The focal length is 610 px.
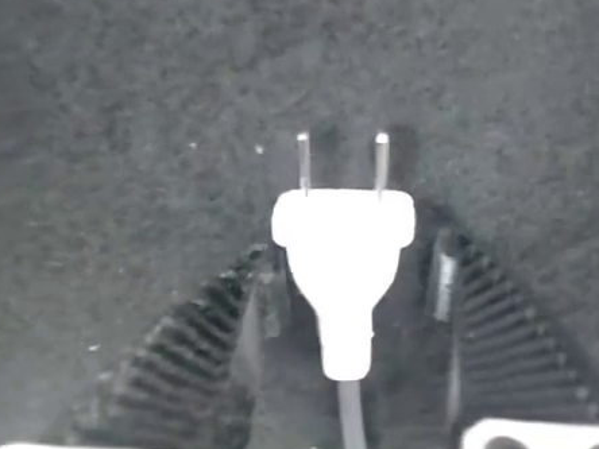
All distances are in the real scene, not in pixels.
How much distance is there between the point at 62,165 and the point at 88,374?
1.83 inches

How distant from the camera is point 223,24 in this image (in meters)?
0.099

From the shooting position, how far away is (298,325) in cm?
12.5

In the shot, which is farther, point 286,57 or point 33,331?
point 33,331

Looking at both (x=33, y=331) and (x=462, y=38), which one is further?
(x=33, y=331)

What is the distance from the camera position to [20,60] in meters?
0.103

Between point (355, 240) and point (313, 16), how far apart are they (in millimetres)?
38

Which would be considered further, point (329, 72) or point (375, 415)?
point (375, 415)

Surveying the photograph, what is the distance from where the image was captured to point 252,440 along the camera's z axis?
0.458 feet

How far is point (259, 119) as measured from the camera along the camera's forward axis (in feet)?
0.348

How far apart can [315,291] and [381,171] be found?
0.024 m

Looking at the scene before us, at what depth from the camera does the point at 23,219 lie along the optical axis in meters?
0.117

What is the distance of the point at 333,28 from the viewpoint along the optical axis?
0.098 metres

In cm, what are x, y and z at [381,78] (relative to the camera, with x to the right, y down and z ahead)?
(1.4, -2.5, 10.2)

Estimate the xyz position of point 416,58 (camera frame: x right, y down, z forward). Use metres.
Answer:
(0.019, -0.028, 0.100)

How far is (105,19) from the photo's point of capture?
0.100m

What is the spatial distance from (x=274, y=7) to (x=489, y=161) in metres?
0.046
